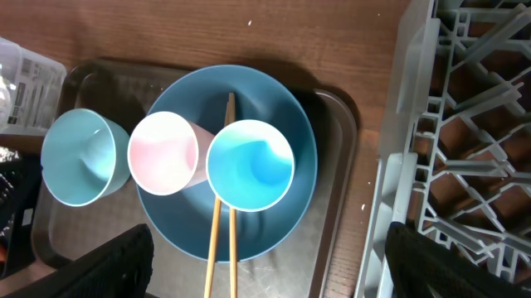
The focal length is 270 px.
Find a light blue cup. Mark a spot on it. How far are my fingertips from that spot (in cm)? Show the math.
Where the fingertips would meet: at (262, 246), depth ≈ 9.5 cm
Light blue cup: at (84, 156), depth ≈ 37.9 cm
Forward = object depth − fingertip depth = 37.9 − 9.5 = 28.4 cm
Right of the fingertips ≈ -25.4 cm
Down from the fingertips ≈ -2.3 cm
Total distance = √(forward² + right² + down²) = √(28.4² + (-25.4)² + (-2.3)²) = 38.2 cm
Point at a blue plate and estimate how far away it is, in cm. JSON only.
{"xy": [194, 98], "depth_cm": 31.3}
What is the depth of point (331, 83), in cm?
29.9
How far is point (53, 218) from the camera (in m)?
0.39
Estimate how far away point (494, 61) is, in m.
0.25
